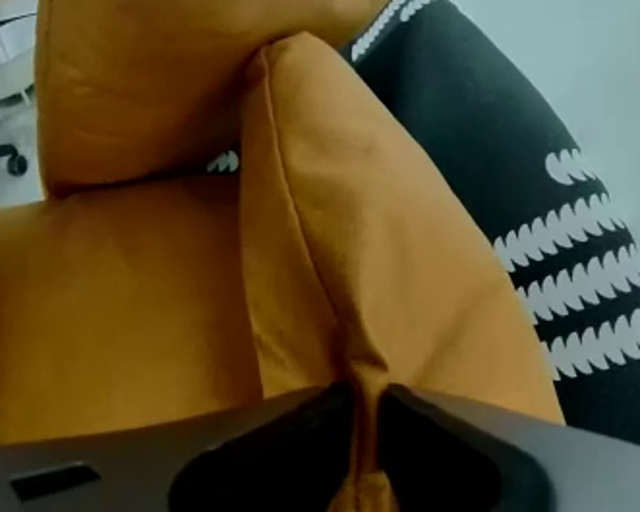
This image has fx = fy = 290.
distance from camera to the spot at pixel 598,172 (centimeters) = 24.9
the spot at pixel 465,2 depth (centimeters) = 41.1
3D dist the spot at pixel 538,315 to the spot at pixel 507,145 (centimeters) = 21.8
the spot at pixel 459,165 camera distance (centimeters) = 37.2
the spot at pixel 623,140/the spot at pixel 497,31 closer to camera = spot at pixel 623,140
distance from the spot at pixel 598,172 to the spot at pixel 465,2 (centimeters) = 43.6
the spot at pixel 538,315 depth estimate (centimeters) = 26.9
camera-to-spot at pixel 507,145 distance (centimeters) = 31.3
